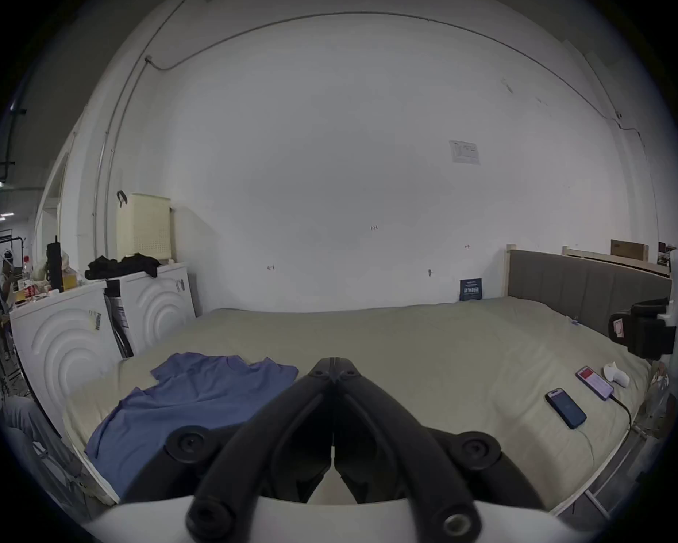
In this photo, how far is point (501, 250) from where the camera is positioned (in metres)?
1.14

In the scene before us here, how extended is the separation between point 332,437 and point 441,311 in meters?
1.06

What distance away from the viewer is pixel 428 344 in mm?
689

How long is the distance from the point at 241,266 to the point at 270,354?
0.76m

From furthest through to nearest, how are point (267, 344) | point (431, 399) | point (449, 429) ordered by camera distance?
1. point (267, 344)
2. point (431, 399)
3. point (449, 429)

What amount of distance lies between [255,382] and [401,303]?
0.95m

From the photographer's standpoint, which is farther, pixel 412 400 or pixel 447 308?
pixel 447 308

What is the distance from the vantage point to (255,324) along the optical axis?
97.4 cm

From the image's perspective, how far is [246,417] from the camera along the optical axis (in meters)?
0.38

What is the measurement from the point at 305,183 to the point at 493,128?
1.47m

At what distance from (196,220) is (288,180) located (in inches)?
28.84

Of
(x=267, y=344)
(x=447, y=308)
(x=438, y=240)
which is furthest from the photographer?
(x=438, y=240)

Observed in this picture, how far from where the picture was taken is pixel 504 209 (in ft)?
3.62

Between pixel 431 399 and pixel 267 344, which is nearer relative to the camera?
pixel 431 399

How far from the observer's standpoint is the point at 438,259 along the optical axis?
46.41 inches

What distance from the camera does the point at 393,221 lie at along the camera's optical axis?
1.16 m

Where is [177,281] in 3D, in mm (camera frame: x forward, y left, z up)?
(1040, 1010, -58)

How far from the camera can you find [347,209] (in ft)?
3.83

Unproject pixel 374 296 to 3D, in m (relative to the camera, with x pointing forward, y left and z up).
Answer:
(1.222, -0.215, -0.147)

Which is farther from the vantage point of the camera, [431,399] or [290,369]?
[290,369]

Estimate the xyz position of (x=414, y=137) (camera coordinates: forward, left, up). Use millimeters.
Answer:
(1079, -479, 847)

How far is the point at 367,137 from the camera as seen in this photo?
109.6 cm

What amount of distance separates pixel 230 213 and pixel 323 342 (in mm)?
1019
